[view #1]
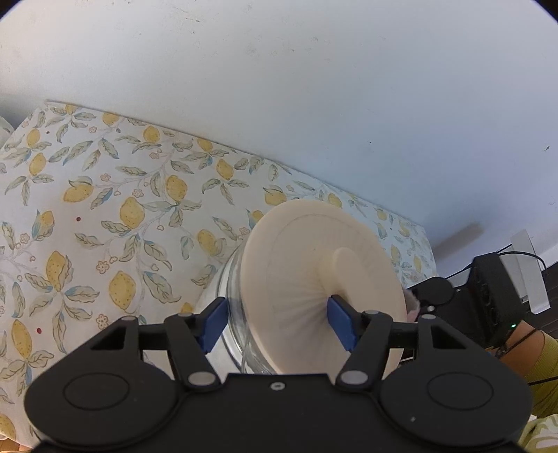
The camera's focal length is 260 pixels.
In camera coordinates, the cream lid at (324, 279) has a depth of 6.0 in.
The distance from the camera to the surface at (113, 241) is 10.5 in.
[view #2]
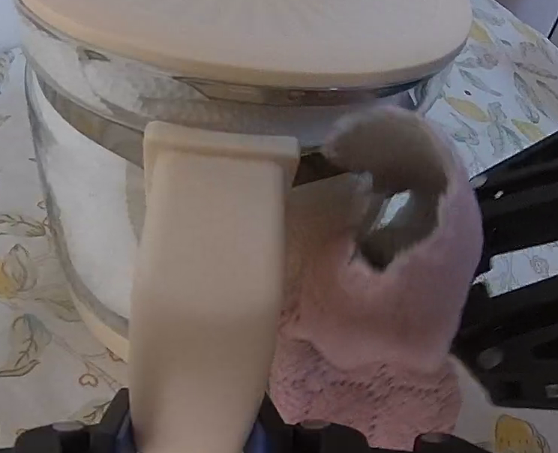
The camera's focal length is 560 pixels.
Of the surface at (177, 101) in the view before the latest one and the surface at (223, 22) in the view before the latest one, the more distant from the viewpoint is the surface at (177, 101) in the view before the latest one.
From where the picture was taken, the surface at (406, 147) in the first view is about 18.1 in away.
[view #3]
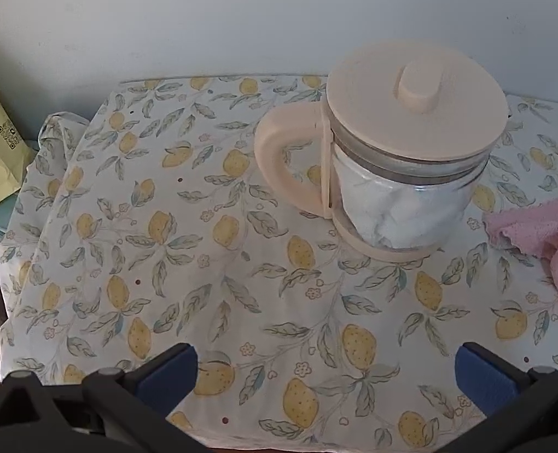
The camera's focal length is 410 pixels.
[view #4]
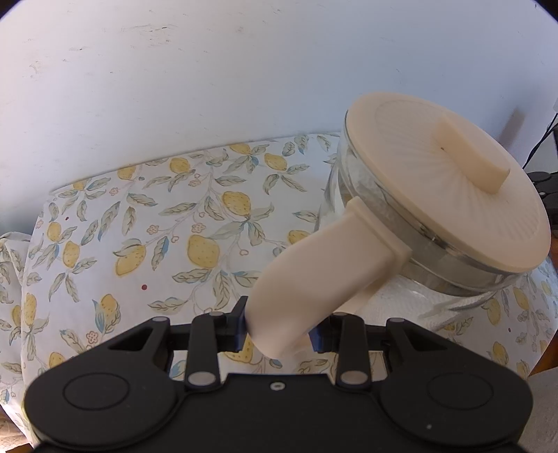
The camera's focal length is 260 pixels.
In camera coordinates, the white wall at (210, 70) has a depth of 11.0 in.
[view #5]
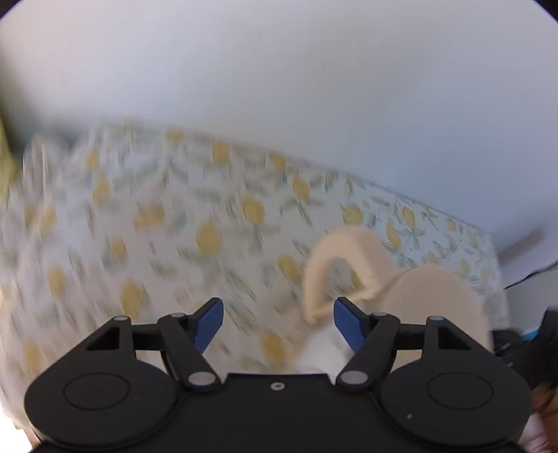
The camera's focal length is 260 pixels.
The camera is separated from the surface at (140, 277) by 11.0 in.
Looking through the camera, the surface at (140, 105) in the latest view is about 13.4 in away.
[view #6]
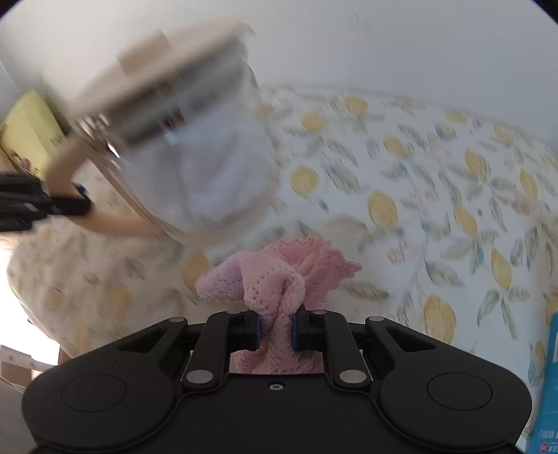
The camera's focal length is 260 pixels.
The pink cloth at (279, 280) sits 4.5 in from the camera.
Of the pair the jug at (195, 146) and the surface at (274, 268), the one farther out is the jug at (195, 146).
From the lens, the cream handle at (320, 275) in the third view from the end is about 3.9 in away.
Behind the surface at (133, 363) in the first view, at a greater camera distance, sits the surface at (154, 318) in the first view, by 7.6 in.
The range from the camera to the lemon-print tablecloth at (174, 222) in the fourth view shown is 11.4 in.
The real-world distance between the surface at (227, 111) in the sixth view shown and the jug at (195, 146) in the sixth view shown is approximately 1.3 in.
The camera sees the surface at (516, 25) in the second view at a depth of 22.8 in.
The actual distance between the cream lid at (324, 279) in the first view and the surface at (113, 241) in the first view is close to 10.0 in.
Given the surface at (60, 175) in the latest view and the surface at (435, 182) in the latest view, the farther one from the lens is the surface at (435, 182) in the latest view.
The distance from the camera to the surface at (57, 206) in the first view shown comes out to 9.5 in.
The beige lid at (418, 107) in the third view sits 11.5 in from the camera.
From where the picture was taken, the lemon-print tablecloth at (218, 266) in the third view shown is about 17.0 in away.
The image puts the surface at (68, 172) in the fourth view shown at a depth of 12.0 in.
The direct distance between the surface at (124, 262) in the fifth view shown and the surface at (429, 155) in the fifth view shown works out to 20.0 in.
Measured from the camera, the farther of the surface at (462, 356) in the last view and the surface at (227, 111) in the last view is the surface at (227, 111) in the last view.
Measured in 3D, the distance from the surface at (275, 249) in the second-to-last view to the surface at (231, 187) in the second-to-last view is 4.5 in.
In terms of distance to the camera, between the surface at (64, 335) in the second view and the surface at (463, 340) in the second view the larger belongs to the surface at (64, 335) in the second view.
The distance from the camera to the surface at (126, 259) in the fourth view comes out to 10.1 in.
